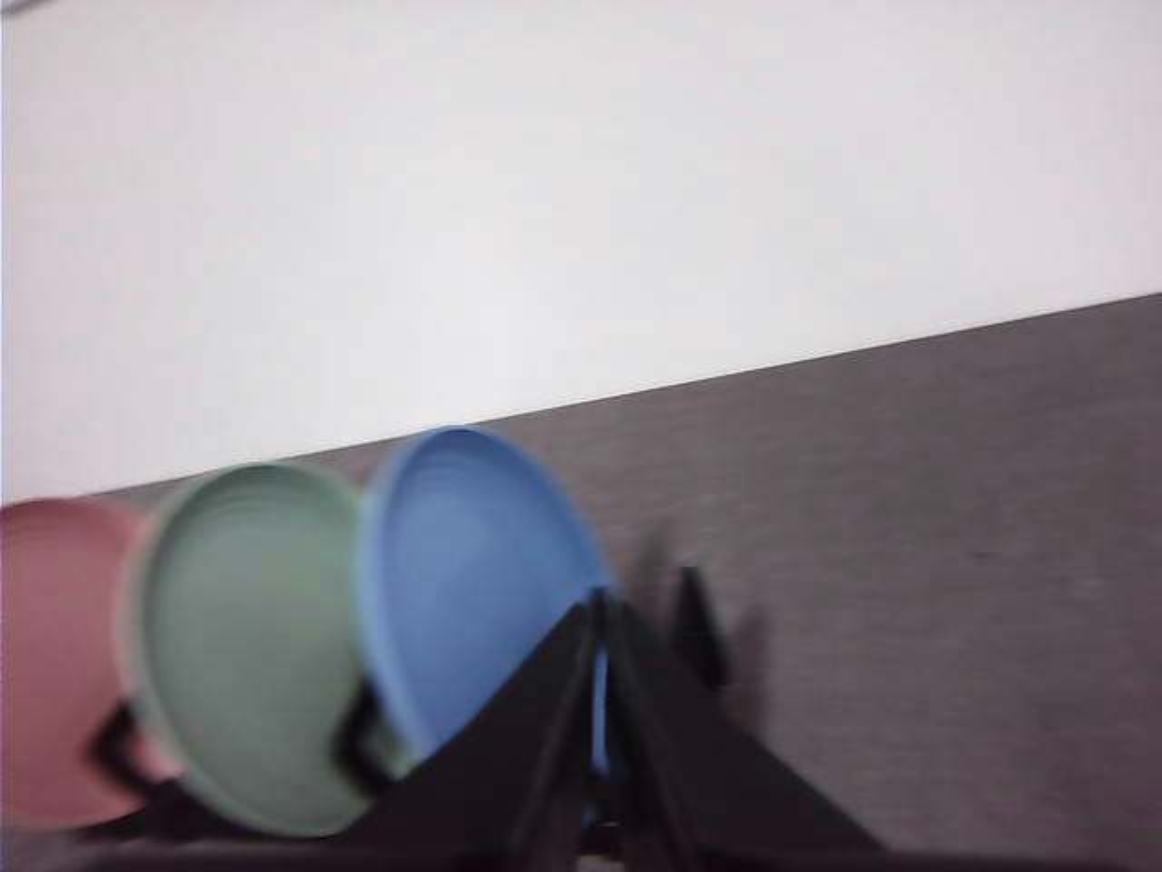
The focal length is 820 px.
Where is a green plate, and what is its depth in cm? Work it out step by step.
Position in the image: (244, 644)
Edge pixels: (240, 468), (248, 826)
Apparent span = √((248 − 240)² + (826 − 468)²) = 358 px
True span ≈ 18.0 cm
Distance = focal length × true span / apparent span = 820 × 18.0 / 358 = 41.2 cm
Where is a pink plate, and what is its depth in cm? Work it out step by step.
Position in the image: (66, 545)
Edge pixels: (71, 500), (71, 825)
Apparent span = 825 − 500 = 325 px
True span ≈ 19.7 cm
Distance = focal length × true span / apparent span = 820 × 19.7 / 325 = 49.7 cm
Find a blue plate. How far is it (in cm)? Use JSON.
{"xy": [478, 553], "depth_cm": 42.6}
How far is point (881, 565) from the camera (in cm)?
49.9
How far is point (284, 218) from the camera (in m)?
0.792
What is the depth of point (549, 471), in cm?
71.2
